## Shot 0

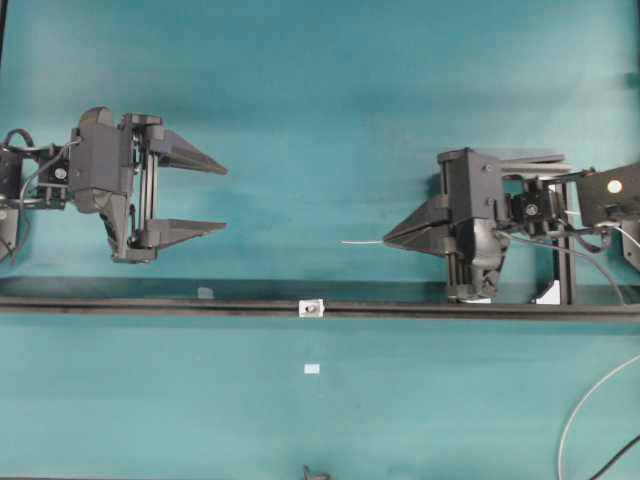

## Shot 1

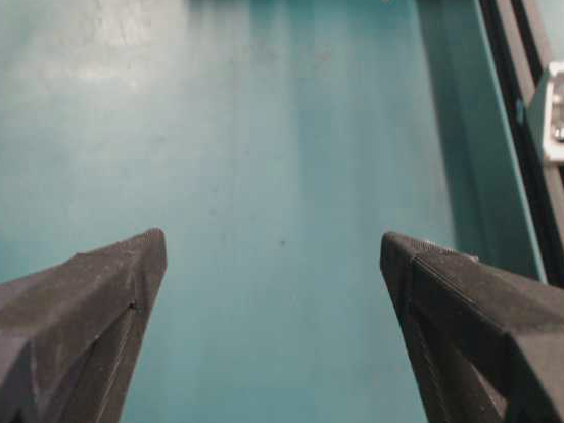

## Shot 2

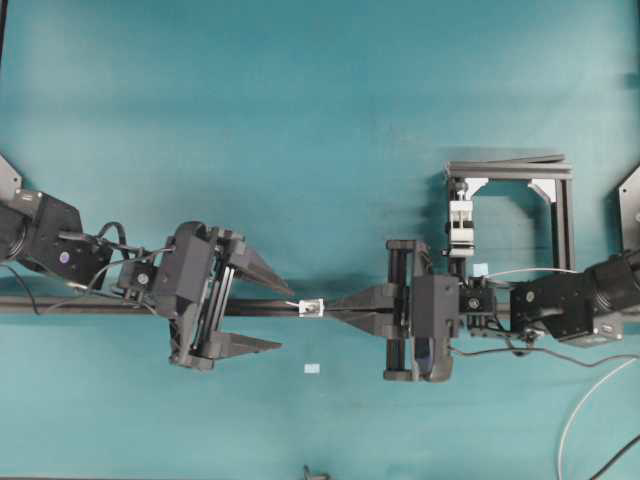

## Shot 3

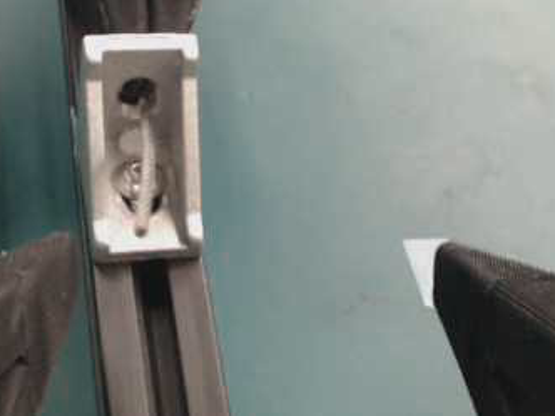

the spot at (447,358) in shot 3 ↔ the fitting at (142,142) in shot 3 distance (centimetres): 8.1
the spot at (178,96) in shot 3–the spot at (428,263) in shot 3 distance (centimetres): 8.1
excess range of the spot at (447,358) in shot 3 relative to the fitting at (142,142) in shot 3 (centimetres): 3.6
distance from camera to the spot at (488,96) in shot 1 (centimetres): 32.9
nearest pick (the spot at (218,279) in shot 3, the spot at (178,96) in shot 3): spot at (178,96) in shot 3
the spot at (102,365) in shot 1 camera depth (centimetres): 11.9
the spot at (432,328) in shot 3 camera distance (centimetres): 22.6
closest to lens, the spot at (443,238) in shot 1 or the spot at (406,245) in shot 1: spot at (406,245) in shot 1
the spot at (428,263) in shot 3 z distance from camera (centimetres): 23.6
